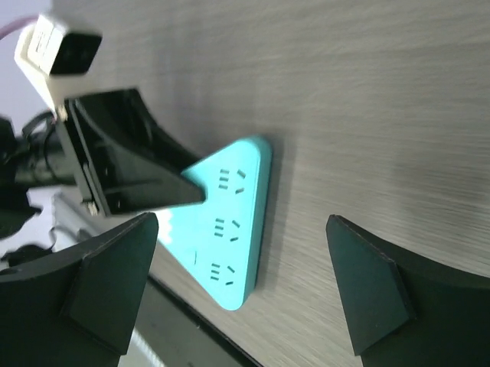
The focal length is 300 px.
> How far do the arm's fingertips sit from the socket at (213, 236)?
11.5 centimetres
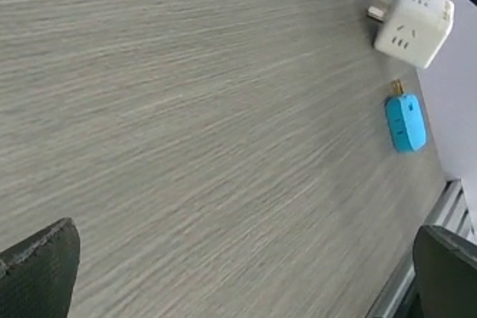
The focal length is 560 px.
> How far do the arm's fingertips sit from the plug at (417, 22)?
43.2 centimetres
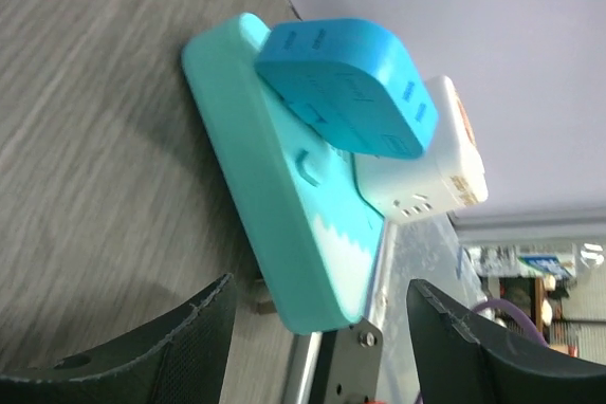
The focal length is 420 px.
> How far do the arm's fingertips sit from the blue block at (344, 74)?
7.1 centimetres
